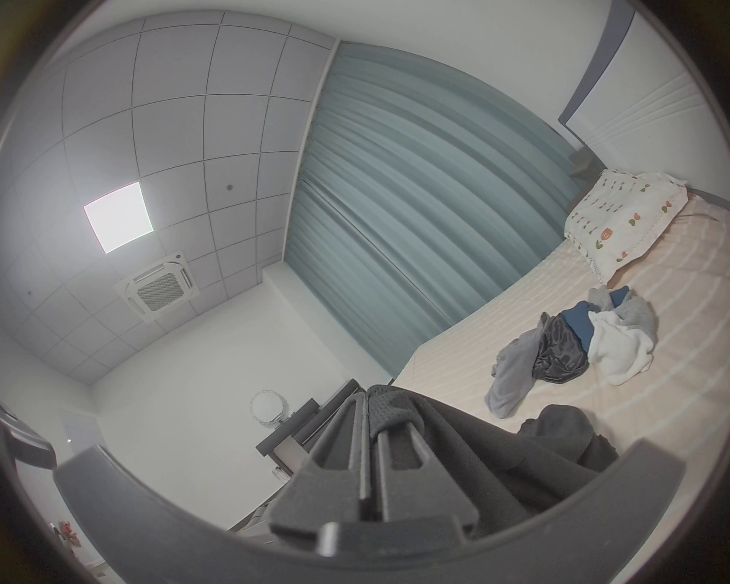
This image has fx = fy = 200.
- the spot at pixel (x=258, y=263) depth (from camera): 305 cm
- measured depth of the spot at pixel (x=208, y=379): 232 cm
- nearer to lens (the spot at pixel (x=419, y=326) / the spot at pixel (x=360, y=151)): the spot at pixel (x=360, y=151)
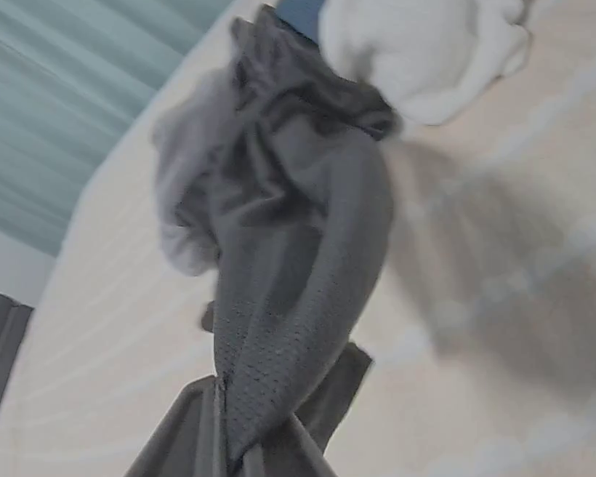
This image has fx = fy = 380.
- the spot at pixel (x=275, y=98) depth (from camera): 29 cm
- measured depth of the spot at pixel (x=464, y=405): 19 cm
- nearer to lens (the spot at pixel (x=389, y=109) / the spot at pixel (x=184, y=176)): the spot at pixel (x=389, y=109)
